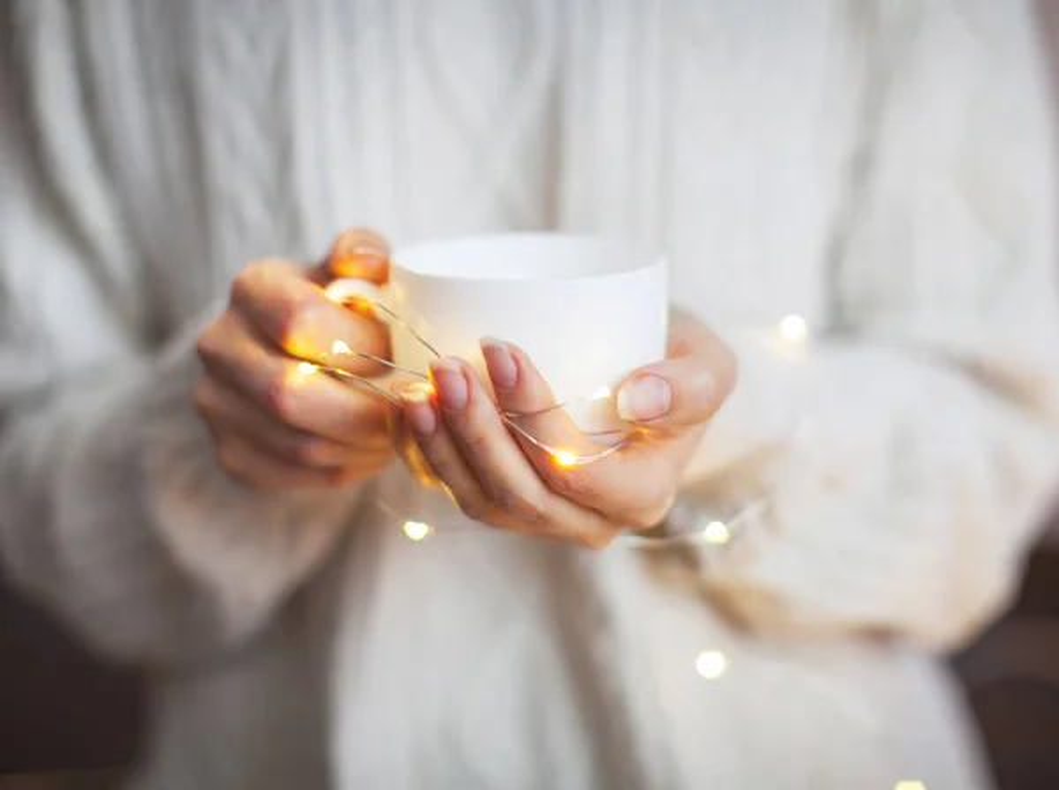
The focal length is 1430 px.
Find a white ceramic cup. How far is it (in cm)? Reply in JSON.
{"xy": [530, 311], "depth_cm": 41.6}
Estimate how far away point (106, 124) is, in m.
0.615
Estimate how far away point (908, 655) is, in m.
0.607
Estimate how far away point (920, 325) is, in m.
0.603
